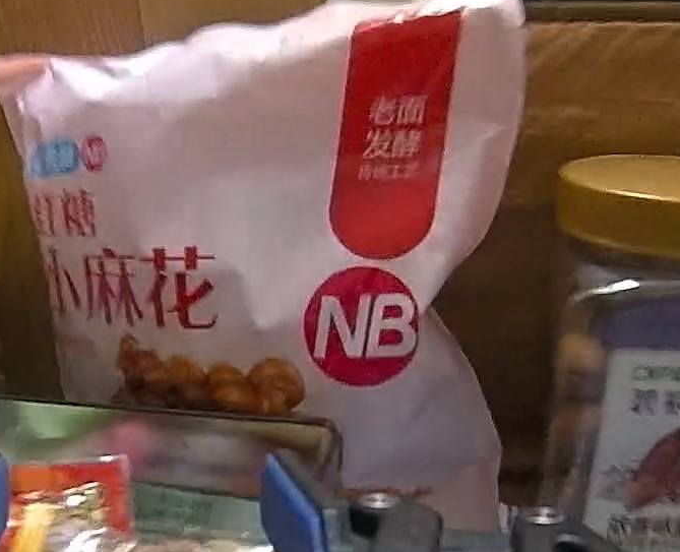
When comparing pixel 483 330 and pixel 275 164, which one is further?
pixel 483 330

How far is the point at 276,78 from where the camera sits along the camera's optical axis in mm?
279

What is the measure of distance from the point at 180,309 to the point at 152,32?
140mm

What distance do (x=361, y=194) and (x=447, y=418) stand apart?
0.09 meters

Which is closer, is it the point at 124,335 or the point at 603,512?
the point at 603,512

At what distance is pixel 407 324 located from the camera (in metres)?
0.27

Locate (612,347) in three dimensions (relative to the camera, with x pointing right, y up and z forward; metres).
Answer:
(0.095, -0.023, 0.249)

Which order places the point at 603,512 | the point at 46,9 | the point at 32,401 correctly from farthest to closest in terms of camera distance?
1. the point at 46,9
2. the point at 32,401
3. the point at 603,512

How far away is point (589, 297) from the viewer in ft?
0.83

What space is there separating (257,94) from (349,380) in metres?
0.11

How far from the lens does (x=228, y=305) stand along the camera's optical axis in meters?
0.28

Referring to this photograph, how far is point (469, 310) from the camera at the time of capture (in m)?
0.33

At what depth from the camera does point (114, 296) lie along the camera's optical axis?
0.30 metres

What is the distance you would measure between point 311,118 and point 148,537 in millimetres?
160

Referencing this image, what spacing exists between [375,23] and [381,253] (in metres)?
0.09

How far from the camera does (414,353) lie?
0.894ft

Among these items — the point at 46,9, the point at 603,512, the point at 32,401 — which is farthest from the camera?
the point at 46,9

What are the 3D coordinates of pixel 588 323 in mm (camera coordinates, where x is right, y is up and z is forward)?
(88, -16, 254)

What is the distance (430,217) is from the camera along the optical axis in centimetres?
27.6

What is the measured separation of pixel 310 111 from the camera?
0.28 metres

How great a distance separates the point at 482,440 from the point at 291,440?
0.08 meters

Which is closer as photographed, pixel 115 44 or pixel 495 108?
pixel 495 108

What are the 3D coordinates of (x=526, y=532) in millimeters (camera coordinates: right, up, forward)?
(25, -32, 91)
